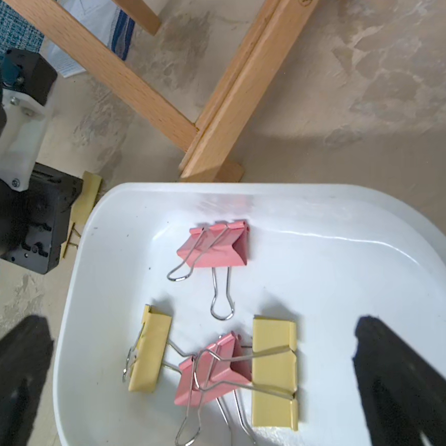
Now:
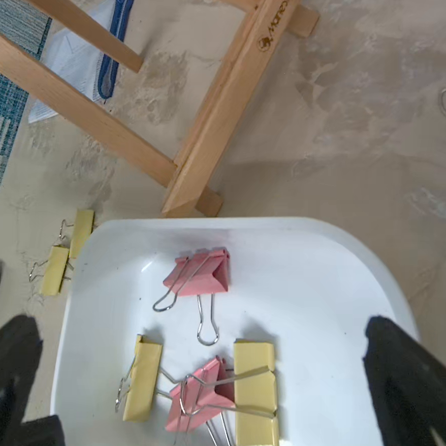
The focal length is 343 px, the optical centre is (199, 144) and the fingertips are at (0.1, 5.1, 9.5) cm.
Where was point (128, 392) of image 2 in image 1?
[135, 362]
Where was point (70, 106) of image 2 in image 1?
[88, 54]
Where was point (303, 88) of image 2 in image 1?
[340, 53]
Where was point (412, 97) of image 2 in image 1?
out of view
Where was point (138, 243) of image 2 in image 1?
[151, 209]
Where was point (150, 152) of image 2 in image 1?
[171, 112]
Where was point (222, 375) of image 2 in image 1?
[237, 351]
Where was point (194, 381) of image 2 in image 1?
[208, 356]
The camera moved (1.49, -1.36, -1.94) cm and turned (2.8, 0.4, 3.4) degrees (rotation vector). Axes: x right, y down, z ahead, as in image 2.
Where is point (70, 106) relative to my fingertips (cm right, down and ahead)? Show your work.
Match in image 1: (88, 54)
Lens distortion: small, but non-square pixels can throw off triangulation
Depth ≈ 23.1 cm
Right of the camera ≈ -8.7 cm
Down from the camera ≈ -2.4 cm
From the fingertips = (right, down, depth) − fingertips = (-8.7, -2.4, 23.1) − (0.1, 5.1, 9.5) = (-8.8, -7.5, 13.6) cm
Would closing now pinch that exact spot? no
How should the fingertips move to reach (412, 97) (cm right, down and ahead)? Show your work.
Match in image 1: out of view, so can't triangulate
Depth ≈ 21.4 cm
Right of the camera ≈ 13.3 cm
Down from the camera ≈ -2.7 cm
From the fingertips = (right, down, depth) − fingertips = (13.3, -2.7, 21.4) − (0.1, 5.1, 9.5) = (13.2, -7.8, 11.9) cm
Would closing now pinch that exact spot? no
